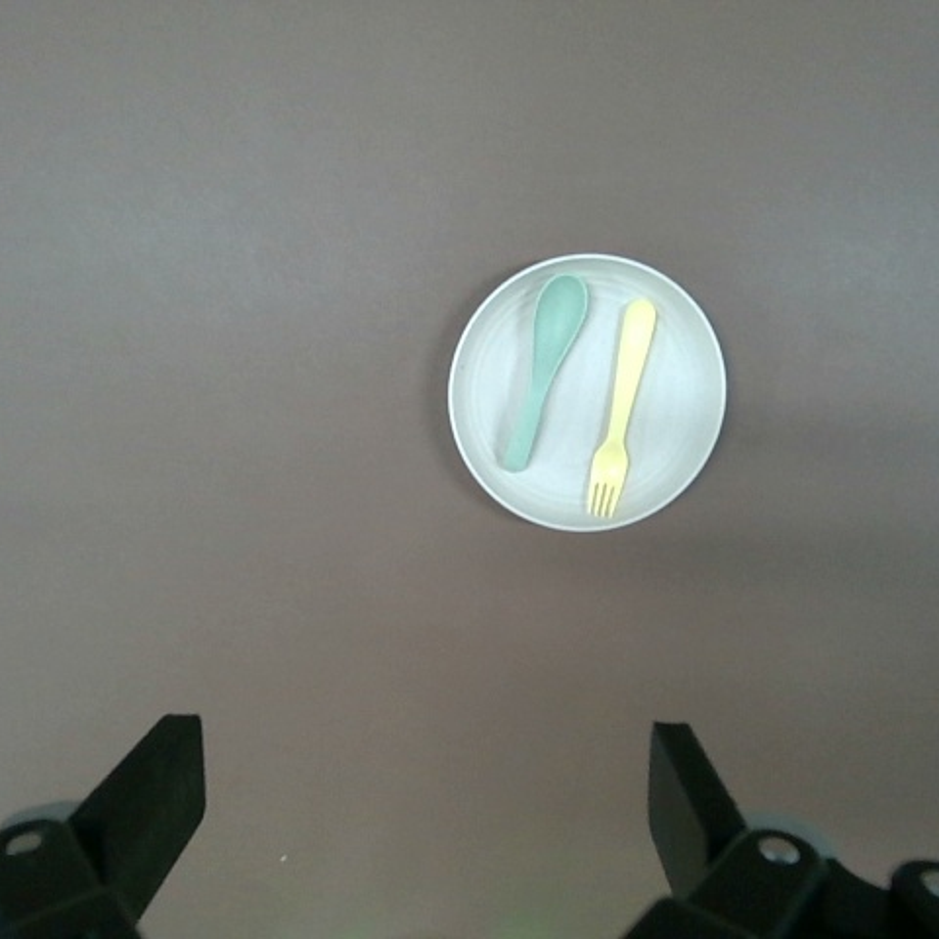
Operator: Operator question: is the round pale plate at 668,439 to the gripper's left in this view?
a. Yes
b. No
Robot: b
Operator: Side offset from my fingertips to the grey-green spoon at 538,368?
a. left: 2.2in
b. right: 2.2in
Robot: b
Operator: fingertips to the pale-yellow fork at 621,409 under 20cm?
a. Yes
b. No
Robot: b
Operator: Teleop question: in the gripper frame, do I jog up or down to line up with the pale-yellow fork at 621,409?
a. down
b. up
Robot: b
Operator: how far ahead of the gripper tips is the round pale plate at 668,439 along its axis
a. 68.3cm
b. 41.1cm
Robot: b
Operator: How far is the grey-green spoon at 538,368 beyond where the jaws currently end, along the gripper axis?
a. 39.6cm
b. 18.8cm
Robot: a
